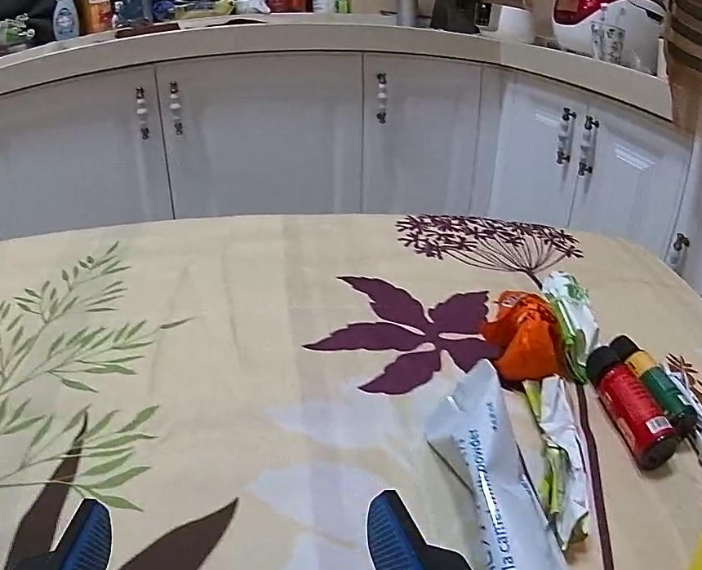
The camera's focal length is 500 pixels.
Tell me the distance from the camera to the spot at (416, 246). 38.2 cm.
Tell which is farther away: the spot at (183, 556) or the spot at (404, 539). The spot at (183, 556).
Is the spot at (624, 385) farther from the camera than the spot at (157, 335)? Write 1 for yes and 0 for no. 0
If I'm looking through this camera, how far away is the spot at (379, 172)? 117.4 cm.
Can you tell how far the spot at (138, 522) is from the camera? 15.7 cm.
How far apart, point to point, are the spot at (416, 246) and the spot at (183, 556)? 28.5 cm.
